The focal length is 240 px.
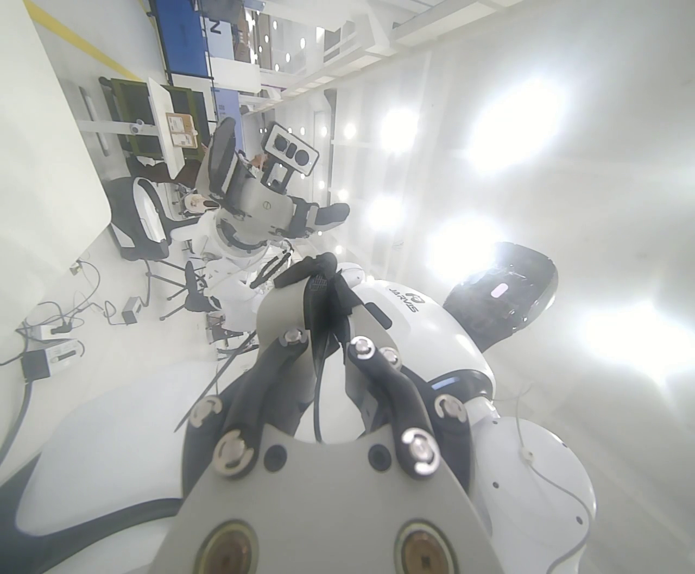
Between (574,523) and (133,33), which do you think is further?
(133,33)

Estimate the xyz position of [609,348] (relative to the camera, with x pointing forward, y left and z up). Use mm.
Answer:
(2640, -3005, -685)

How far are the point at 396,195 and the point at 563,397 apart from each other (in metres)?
3.752

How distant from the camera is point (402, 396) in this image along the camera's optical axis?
0.237 ft

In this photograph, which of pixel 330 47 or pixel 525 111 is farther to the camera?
pixel 330 47

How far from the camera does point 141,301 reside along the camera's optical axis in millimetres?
2294

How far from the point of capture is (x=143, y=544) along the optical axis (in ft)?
0.825

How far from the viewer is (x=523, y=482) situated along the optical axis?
25.7 cm

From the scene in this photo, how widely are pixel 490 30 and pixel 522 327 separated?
14.749ft

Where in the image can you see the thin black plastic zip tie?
[216,379]

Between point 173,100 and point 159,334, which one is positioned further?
point 159,334

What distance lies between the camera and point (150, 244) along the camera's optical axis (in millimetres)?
2054

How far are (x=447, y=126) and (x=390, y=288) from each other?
13.875 ft

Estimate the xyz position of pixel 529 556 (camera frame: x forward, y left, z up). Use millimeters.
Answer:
(230, -185, -257)

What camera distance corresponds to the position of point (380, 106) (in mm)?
4342

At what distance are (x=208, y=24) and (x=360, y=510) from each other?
19.298 feet

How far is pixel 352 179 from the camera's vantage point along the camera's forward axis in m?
5.175

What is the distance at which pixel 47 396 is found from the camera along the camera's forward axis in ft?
3.799
